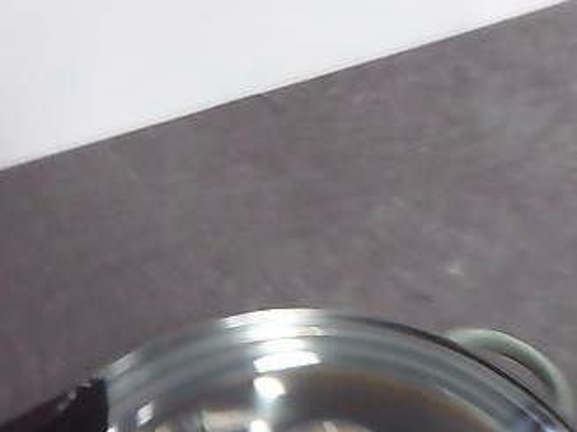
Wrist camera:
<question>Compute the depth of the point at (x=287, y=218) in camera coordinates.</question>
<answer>Around 62.7 cm.</answer>
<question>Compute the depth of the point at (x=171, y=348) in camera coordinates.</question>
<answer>Around 35.4 cm.</answer>
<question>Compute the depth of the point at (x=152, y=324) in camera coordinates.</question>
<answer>Around 54.0 cm.</answer>
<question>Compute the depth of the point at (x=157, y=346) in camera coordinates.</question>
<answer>Around 35.5 cm.</answer>
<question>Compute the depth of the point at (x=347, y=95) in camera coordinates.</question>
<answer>Around 76.9 cm.</answer>
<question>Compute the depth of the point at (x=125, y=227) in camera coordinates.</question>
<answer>Around 61.5 cm.</answer>
